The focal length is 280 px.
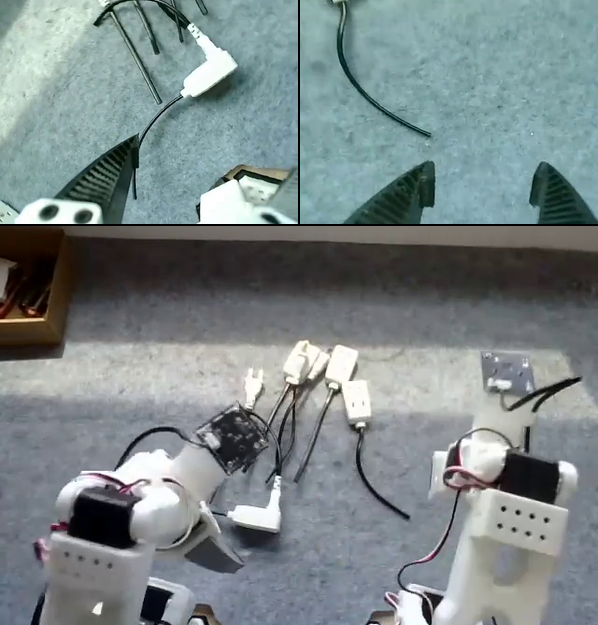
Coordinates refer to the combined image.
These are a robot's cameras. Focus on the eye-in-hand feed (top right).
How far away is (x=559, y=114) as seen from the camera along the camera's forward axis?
8.67 inches

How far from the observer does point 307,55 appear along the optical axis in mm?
215

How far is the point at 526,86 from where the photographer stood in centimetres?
21.8

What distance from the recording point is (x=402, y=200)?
10.1 cm

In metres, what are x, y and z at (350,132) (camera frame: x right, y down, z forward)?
(-0.076, 0.016, 0.220)

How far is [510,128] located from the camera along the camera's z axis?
0.220 meters

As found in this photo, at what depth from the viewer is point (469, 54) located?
0.708ft

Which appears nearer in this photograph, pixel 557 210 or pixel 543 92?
pixel 557 210

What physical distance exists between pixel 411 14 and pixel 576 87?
0.453ft

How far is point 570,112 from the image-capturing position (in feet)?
0.723

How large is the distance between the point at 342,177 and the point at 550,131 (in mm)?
169

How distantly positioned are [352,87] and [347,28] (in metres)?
0.044

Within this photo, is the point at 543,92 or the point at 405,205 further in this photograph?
the point at 543,92

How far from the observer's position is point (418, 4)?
213 millimetres

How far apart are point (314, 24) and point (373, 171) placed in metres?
0.118

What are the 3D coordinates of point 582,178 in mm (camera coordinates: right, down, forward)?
(108, 54, 226)

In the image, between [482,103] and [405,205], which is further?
[482,103]
